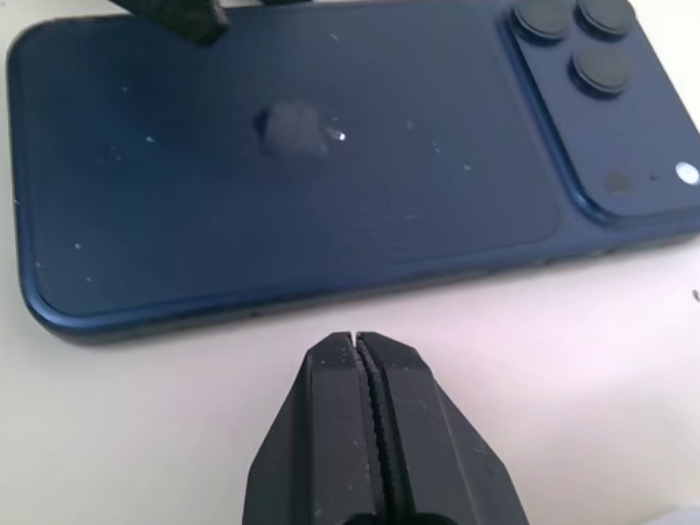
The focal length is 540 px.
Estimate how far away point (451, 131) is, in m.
0.138
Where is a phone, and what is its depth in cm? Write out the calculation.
Pixel: (357, 146)
Edges: (13, 184), (693, 127)
Apparent size = √((693 - 13)² + (184 - 127)²) = 682 px
Actual size ≈ 17.6 cm
Depth = focal length × actual size / apparent size = 540 × 17.6 / 682 = 13.9 cm
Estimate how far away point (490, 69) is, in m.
0.147
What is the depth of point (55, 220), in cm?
11.5
